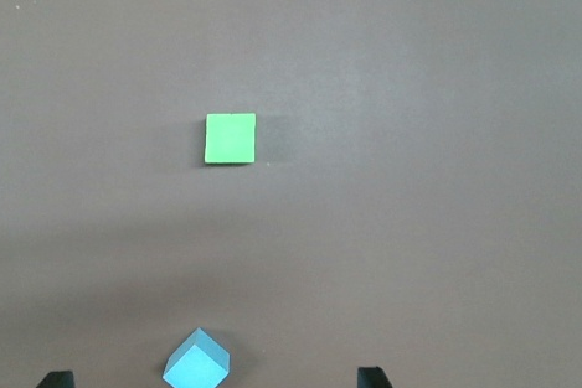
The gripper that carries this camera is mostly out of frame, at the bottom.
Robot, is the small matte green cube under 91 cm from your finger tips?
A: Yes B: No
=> A
